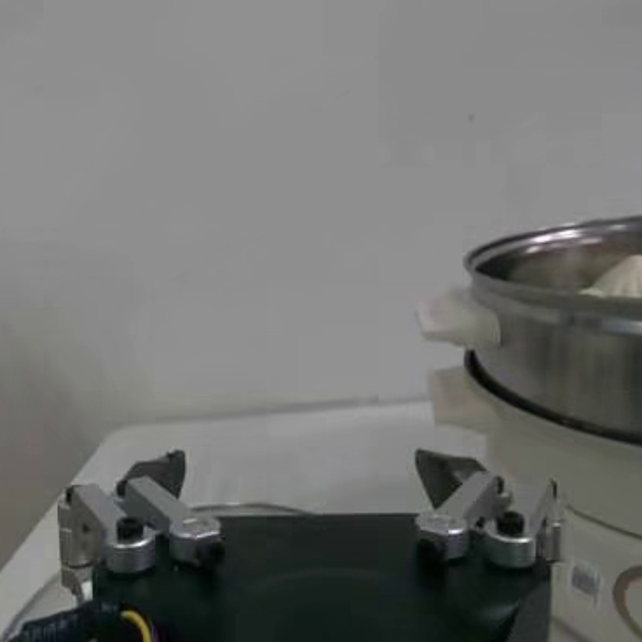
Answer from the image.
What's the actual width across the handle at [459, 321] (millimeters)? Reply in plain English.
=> Looks like 48 mm.
